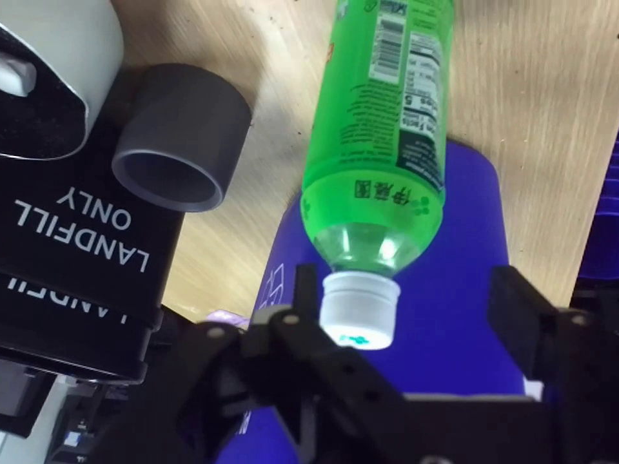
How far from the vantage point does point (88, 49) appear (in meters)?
0.294

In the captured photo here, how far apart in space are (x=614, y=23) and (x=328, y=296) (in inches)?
9.11

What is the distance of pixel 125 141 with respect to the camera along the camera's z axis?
1.117 feet

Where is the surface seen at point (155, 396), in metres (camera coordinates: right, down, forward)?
(-0.030, 0.032, 0.094)

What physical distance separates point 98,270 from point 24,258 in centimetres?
5.3

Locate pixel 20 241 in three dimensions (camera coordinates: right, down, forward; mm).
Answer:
(-212, 7, 354)

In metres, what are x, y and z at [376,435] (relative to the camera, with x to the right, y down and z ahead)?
(0.011, 0.032, 0.075)

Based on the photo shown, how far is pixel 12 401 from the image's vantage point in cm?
136.2

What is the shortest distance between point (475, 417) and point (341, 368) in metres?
0.027

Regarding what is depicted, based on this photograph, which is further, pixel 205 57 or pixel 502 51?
pixel 205 57

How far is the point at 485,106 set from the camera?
338 mm

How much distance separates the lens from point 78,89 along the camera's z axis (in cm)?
28.5

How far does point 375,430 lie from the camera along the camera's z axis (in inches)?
3.00

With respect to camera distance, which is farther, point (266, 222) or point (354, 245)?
point (266, 222)

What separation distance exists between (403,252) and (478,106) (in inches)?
7.63

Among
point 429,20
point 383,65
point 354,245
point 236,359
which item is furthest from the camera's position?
point 429,20

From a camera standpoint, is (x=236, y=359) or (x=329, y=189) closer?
(x=236, y=359)

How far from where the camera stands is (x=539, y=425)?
0.286 ft

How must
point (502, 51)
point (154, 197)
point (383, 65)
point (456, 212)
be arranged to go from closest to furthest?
point (383, 65), point (502, 51), point (456, 212), point (154, 197)

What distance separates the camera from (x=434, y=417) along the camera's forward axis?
3.44 inches

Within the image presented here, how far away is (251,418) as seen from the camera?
0.975 ft

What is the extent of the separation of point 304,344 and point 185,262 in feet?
2.142
